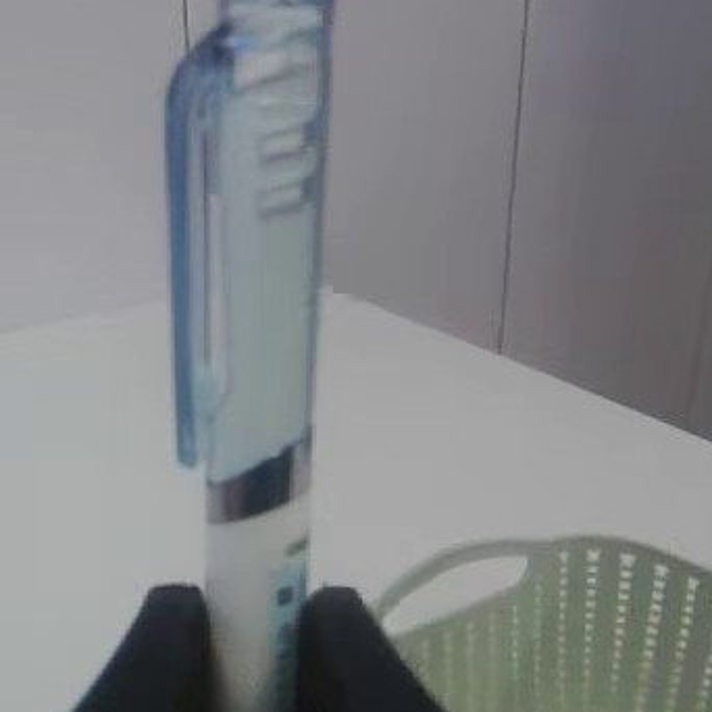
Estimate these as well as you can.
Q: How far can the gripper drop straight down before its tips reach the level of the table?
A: 228mm
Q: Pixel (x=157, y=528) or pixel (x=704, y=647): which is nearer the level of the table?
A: pixel (x=157, y=528)
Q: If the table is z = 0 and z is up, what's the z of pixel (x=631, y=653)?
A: 50mm
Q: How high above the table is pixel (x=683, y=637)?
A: 65mm
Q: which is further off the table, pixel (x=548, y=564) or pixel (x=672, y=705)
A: pixel (x=548, y=564)
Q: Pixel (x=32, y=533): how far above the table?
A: 0mm
